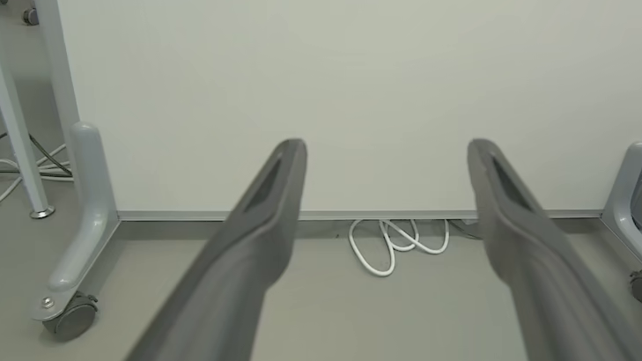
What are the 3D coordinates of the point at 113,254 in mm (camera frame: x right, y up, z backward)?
(-354, -123, -837)

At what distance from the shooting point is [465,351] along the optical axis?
2.171 feet

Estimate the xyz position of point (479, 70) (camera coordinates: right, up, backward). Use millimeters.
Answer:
(250, 174, -648)

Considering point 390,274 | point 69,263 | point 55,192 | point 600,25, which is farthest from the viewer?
point 55,192

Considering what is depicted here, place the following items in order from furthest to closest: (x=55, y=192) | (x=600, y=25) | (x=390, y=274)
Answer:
(x=55, y=192)
(x=390, y=274)
(x=600, y=25)

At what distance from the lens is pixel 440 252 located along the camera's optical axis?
0.836 metres

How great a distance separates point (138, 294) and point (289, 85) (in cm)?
40.8

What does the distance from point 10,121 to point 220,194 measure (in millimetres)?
390

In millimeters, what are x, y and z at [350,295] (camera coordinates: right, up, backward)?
(52, -190, -758)

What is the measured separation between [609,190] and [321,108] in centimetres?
59.4

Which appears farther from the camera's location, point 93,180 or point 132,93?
point 93,180

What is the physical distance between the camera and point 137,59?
2.137ft

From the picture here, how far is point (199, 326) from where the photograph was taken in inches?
2.81

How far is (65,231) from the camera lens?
2.917ft

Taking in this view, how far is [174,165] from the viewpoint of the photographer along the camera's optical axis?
753 mm

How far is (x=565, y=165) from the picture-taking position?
752mm

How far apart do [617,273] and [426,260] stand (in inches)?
14.84

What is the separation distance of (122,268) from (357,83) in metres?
0.503

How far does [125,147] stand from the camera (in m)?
0.737

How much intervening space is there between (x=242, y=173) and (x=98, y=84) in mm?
246

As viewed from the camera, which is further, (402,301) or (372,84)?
(402,301)

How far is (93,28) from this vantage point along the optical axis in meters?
0.628

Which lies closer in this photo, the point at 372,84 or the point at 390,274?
the point at 372,84
